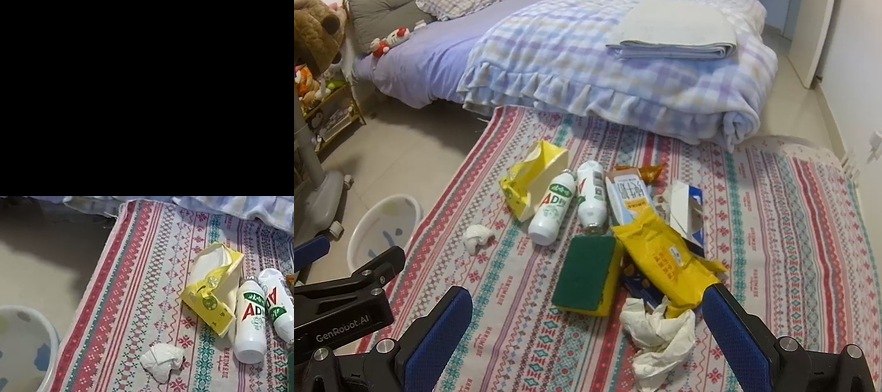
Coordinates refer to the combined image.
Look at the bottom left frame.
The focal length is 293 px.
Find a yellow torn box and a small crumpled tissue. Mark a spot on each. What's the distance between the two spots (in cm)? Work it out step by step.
Yellow torn box: pixel (210, 286), depth ≈ 32.1 cm
Small crumpled tissue: pixel (162, 361), depth ≈ 31.2 cm
Offset across the image ≈ 9.9 cm
Depth offset = 32.1 - 31.2 = 0.9 cm
Total distance = √(offset across the image² + depth offset²) = √(9.9² + 0.9²) = 9.9 cm
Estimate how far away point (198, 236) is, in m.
0.455
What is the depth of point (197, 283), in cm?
32.9
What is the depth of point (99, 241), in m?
0.969
